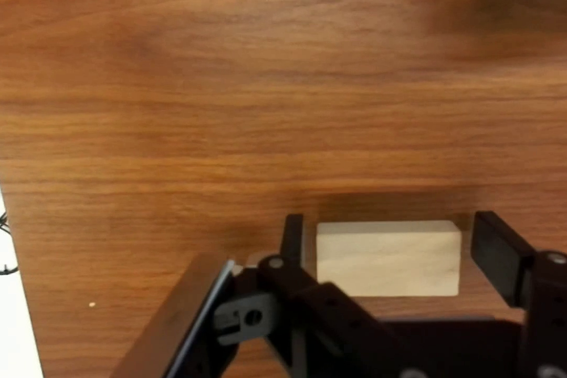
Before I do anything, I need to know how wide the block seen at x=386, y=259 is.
around 3.2 centimetres
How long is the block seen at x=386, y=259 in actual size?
around 5.9 centimetres
